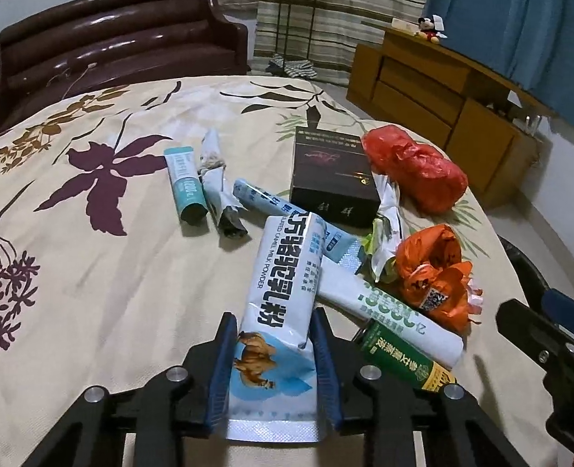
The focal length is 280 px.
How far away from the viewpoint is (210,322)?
0.399ft

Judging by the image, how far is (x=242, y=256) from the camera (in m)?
0.150

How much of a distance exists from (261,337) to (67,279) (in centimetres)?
11.7

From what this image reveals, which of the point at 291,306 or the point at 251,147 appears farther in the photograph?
the point at 251,147

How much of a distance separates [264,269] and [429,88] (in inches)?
64.49

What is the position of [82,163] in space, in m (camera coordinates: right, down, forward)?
(-0.176, -0.064, 0.193)

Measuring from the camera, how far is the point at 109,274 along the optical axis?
0.425 ft

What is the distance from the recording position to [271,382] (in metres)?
0.092

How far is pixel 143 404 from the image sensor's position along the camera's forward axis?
5.7 centimetres

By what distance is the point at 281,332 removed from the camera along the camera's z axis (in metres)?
0.101

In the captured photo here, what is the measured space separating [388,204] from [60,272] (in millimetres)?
207

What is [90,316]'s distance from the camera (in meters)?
0.111

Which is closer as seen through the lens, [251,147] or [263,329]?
[263,329]

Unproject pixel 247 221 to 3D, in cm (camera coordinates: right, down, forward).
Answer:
(-2.3, -0.7, 16.8)

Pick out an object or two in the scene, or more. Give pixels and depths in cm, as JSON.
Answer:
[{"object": "black box", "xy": [333, 172], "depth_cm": 17.8}, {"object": "white milk powder sachet", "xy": [284, 282], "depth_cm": 11.1}, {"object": "white-and-blue camel pouch", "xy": [278, 323], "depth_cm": 10.3}]

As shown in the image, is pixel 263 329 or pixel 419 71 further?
pixel 419 71

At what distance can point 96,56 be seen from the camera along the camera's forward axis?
4.452 feet

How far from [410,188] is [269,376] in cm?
16.2
